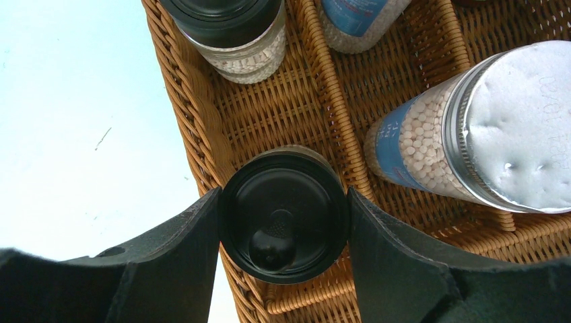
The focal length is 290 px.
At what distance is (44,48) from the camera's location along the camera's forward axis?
0.260 m

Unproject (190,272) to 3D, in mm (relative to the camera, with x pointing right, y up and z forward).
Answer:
(-31, -35, 91)

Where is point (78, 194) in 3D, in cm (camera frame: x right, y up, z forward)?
(-18.9, -2.9, 25.9)

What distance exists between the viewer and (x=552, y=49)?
93mm

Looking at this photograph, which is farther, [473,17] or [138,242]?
[473,17]

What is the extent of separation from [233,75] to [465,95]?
159mm

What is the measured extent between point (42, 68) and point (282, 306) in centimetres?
29.1

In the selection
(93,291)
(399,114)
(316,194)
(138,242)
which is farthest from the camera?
(399,114)

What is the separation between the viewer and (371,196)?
192 millimetres

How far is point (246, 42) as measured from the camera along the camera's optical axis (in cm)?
15.5

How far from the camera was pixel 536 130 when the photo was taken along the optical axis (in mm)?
93

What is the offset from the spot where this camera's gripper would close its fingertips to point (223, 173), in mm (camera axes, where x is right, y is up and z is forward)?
(-44, 8, 56)

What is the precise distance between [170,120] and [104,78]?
7.2cm

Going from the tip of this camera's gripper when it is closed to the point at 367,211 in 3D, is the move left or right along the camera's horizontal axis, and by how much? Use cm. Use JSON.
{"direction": "right", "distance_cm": 3.2}

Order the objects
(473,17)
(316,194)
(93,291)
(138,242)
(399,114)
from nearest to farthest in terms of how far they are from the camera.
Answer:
(93,291), (138,242), (316,194), (399,114), (473,17)

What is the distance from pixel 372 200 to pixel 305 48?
0.441ft

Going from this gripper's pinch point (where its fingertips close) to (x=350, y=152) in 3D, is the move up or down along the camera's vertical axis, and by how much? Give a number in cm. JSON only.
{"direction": "up", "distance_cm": 2.3}

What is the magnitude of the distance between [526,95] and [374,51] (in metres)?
0.169

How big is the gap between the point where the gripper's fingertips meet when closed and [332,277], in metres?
0.091

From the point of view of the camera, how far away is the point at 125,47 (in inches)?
10.14

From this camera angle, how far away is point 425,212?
24.3 cm

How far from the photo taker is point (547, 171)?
0.093 metres

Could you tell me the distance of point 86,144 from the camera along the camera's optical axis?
258 mm

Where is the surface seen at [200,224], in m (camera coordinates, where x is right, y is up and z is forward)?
(-0.031, -0.022, 0.101)

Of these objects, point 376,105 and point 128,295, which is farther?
point 376,105

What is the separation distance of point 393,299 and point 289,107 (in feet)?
0.604
